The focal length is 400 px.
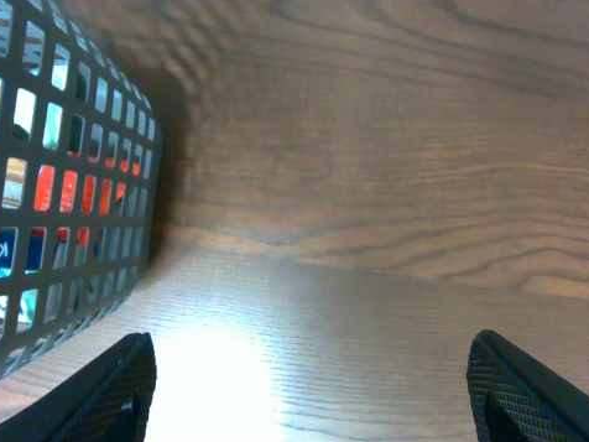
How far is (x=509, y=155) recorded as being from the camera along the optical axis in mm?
384

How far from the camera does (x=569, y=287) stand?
0.37m

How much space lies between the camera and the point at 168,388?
16.52 inches

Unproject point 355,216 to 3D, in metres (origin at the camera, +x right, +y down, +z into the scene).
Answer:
(0.062, -0.005, 0.401)

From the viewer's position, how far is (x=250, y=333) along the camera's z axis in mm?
411

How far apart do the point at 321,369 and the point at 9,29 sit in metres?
0.35

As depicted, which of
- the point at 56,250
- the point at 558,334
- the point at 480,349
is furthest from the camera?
the point at 558,334

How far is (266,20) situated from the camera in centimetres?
42.3

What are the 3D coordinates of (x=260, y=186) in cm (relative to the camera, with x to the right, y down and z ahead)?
(-3.4, -3.6, 41.6)

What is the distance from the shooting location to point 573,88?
37.8cm

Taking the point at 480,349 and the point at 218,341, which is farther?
the point at 218,341

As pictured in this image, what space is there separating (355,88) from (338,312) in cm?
22.8

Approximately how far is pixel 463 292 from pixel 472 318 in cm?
2.6

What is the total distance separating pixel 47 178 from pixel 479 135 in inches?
14.33

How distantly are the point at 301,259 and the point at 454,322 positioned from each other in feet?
0.53

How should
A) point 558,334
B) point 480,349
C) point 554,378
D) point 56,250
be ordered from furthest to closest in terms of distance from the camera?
1. point 558,334
2. point 56,250
3. point 480,349
4. point 554,378

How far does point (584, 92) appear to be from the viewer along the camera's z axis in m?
0.38

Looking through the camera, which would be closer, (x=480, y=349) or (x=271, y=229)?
(x=480, y=349)

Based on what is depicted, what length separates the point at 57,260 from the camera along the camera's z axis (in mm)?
254

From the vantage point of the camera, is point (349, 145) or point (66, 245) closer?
point (66, 245)

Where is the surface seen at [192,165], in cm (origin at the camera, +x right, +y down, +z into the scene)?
(-10.6, -5.8, 42.6)

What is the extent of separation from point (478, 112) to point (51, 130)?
36.2 cm

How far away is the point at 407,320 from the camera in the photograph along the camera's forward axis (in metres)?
0.39
